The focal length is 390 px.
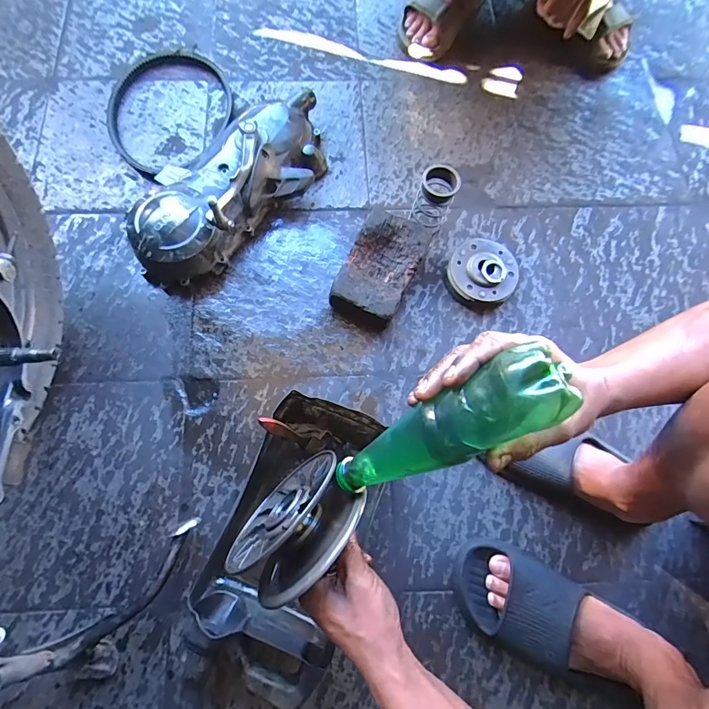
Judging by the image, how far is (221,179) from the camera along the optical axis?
1.972ft

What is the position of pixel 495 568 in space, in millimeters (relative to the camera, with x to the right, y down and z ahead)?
(184, 281, 538)

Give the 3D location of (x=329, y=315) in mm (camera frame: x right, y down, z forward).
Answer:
(-42, -65, 628)

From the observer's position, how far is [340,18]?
78.7 cm

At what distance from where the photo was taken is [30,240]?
1.631ft

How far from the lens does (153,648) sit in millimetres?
501

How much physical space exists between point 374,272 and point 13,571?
64.9 cm

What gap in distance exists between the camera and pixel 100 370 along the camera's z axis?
0.581 metres

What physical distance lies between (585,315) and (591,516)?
308mm

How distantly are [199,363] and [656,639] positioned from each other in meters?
0.669

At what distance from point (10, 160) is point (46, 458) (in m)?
0.395

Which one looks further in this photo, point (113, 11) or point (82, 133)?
point (113, 11)

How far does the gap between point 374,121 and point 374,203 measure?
6.67 inches

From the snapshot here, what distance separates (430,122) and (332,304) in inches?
16.45

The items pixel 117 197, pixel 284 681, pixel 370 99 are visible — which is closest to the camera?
pixel 284 681

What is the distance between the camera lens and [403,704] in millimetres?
316

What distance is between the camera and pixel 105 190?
65.6cm

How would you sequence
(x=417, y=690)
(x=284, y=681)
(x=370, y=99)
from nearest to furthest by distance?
(x=417, y=690) → (x=284, y=681) → (x=370, y=99)

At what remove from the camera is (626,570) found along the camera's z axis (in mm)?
570

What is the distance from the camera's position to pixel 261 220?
2.146 ft

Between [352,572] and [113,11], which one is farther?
[113,11]

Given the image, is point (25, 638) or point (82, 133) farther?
point (82, 133)

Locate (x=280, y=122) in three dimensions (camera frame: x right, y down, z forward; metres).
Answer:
(-0.125, -0.387, 0.631)
